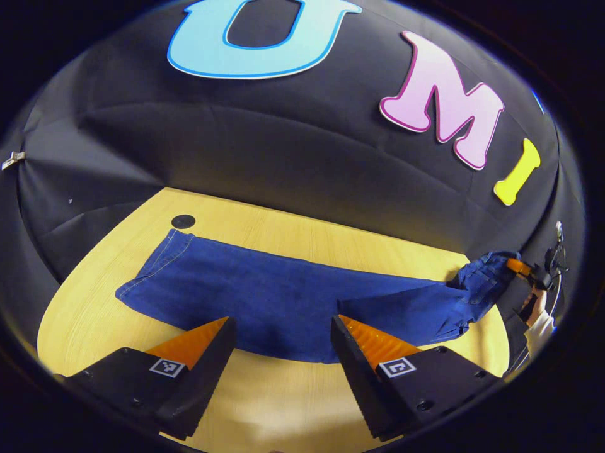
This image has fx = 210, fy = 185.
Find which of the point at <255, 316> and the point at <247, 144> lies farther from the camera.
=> The point at <247, 144>.
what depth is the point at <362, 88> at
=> 244 mm.
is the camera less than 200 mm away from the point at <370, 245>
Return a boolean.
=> False
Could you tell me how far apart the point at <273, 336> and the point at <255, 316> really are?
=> 44 mm.
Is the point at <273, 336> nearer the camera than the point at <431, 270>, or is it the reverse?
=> The point at <273, 336>.
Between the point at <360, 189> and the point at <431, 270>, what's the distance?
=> 331 mm.
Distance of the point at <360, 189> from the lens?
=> 416 mm.
